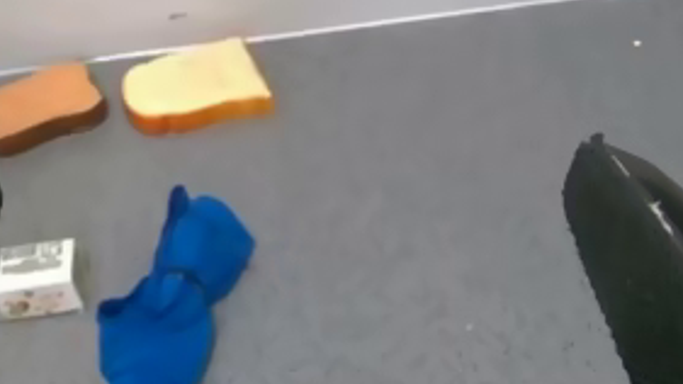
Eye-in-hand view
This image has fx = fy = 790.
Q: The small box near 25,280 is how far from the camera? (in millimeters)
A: 541 mm
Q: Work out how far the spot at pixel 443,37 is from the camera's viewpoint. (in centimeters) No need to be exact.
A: 82 cm
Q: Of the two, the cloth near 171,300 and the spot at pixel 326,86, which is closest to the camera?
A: The cloth near 171,300
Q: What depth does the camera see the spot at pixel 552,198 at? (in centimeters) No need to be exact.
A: 66 cm
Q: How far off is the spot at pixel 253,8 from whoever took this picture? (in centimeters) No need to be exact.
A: 80 cm
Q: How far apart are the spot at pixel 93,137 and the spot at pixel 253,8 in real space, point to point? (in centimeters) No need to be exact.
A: 21 cm
